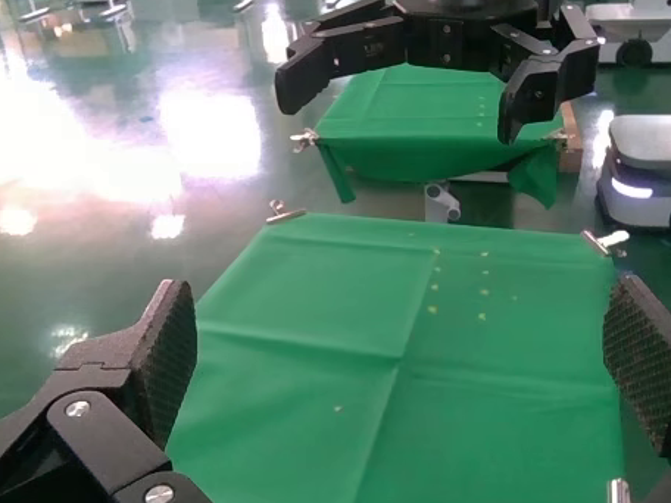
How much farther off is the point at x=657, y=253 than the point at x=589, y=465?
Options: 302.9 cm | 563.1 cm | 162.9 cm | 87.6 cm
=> 162.9 cm
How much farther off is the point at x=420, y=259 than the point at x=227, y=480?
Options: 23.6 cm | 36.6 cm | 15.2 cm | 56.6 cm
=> 36.6 cm
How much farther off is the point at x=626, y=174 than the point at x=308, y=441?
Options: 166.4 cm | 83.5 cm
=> 166.4 cm
